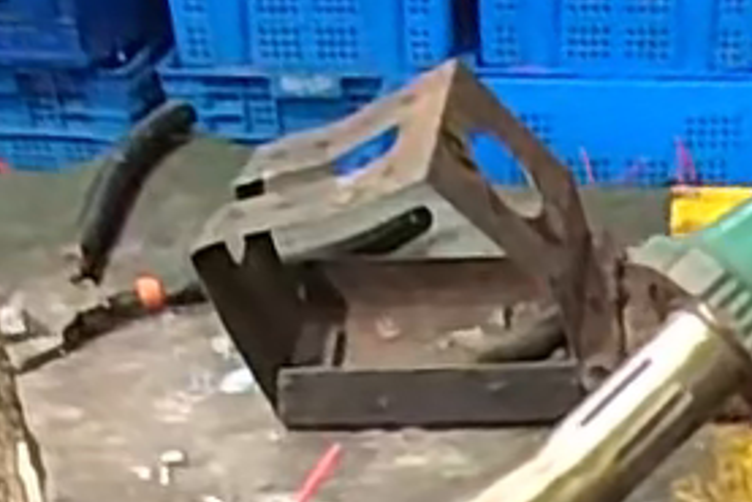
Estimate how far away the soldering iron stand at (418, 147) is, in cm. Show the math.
Edges: (208, 219), (667, 219)
Physical size ≈ 12.8 cm
Size in the image = 667 - 208 = 459 px
Focal length ≈ 1560 px
Depth = focal length × physical size / size in the image = 1560 × 12.8 / 459 = 43.5 cm
